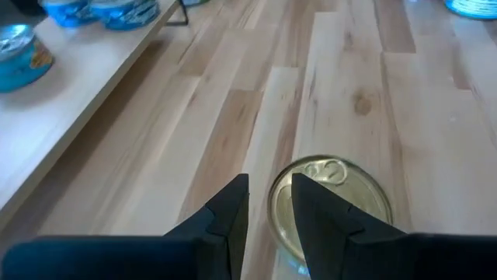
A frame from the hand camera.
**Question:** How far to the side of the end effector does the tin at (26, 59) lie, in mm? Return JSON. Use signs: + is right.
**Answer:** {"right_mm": -258}

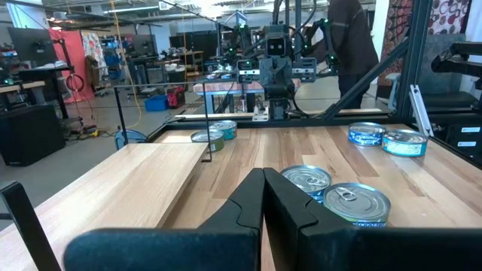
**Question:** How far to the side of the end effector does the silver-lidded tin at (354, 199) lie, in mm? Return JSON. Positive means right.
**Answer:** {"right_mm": 146}

